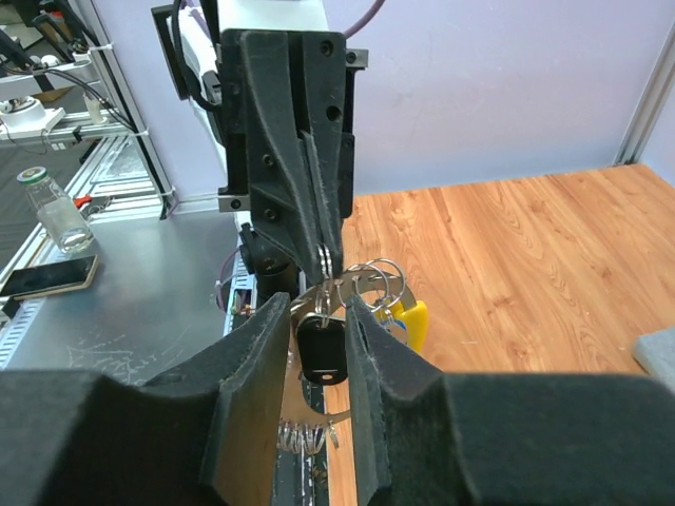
I'd like the distance from the camera to the spot at column 248, row 388. Tell me briefly. Roughly 76 mm.
Tell me the distance from the viewpoint to the spot at column 16, row 263. Tell me briefly. Roughly 807 mm.
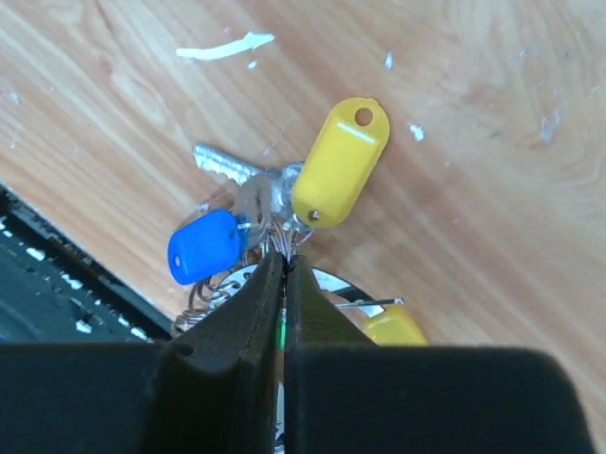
I'd like the distance from the camera to the spot at column 67, row 339. Tell me briefly. Roughly 231 mm.
Tell me the distance from the viewpoint to the spot at column 136, row 120. Tell me briefly. Roughly 170 mm.
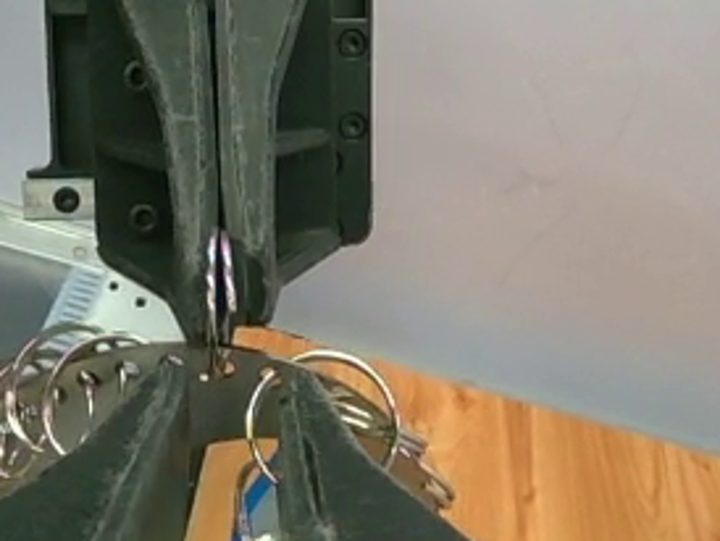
I'd like the distance from the camera to the spot at column 214, row 116. Tell me briefly. Roughly 168 mm.
Tell me the distance from the viewpoint to the spot at column 629, row 74. Tell me briefly. Roughly 806 mm.
